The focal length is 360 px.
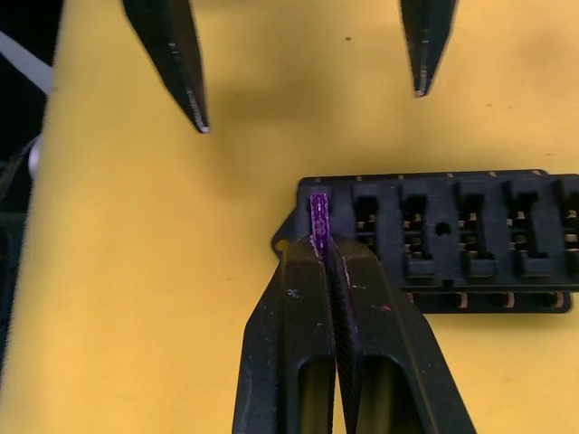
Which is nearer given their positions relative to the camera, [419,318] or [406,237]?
[419,318]

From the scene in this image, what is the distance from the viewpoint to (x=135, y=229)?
0.468 feet

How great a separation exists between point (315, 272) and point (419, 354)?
0.97 inches

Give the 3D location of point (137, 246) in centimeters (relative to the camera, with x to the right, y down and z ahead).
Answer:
(-6.0, 1.1, 14.1)

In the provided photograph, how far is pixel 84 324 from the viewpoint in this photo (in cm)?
13.7

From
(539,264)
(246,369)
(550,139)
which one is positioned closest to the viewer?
(246,369)

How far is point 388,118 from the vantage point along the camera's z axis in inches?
5.64

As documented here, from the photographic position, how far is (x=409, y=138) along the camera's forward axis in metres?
0.140

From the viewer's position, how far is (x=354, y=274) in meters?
0.072

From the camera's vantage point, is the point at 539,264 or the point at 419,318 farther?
the point at 539,264

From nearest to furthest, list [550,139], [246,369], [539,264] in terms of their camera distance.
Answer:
1. [246,369]
2. [539,264]
3. [550,139]

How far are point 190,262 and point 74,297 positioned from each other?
0.049 m

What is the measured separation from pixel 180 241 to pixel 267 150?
0.165 feet

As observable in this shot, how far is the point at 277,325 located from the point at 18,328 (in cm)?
13.3

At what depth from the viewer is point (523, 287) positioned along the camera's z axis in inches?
4.12

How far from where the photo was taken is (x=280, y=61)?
0.152 meters

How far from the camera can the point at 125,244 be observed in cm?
14.2

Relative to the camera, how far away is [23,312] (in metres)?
0.142

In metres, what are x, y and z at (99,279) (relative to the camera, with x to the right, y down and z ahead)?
(-0.075, 0.025, 0.140)

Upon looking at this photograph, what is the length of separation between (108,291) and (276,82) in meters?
0.109

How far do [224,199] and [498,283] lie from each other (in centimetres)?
9.9

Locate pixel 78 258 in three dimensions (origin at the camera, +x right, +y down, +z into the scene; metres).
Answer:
(-0.085, 0.016, 0.143)

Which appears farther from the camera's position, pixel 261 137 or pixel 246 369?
pixel 261 137
